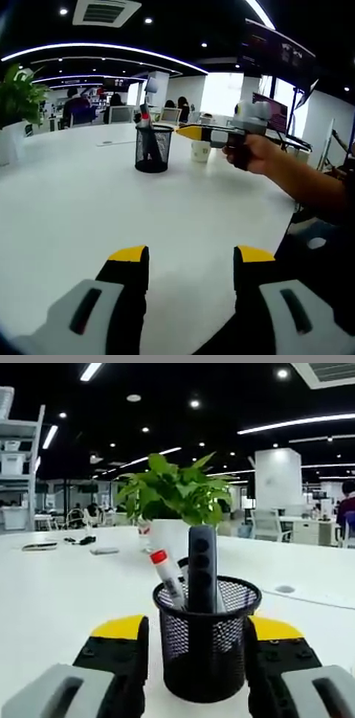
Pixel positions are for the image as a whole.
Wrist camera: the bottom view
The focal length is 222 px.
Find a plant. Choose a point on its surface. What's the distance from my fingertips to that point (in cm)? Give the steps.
Where the fingertips would meet: at (208, 610), depth ≈ 12.8 cm
Plant: at (172, 499), depth ≈ 62.7 cm
Forward = object depth − fingertip depth = 62.7 − 12.8 = 49.9 cm
Right of the fingertips ≈ -6.2 cm
Down from the fingertips ≈ -11.2 cm
Total distance = √(forward² + right² + down²) = √(49.9² + (-6.2)² + (-11.2)²) = 51.5 cm
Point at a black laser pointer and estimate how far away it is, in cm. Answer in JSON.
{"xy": [202, 567], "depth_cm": 18.8}
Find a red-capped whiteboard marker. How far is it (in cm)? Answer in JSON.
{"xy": [169, 575], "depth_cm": 18.7}
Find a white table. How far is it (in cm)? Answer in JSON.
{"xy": [25, 619], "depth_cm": 24.3}
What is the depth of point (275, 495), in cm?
472.9
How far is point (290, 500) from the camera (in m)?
4.580
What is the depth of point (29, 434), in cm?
199.9
